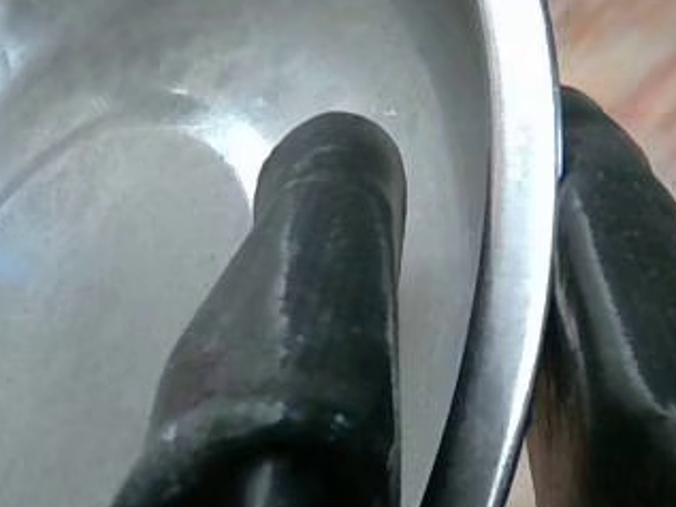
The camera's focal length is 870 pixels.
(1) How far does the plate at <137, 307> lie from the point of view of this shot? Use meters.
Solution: 0.144 meters
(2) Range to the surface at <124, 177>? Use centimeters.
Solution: 16.2 centimeters
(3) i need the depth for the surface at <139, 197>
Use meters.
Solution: 0.156 meters
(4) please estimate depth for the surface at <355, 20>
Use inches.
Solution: 5.1 inches
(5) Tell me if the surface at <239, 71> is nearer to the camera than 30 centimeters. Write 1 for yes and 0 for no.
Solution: 1
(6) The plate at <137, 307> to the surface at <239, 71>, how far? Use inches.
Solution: 1.7 inches
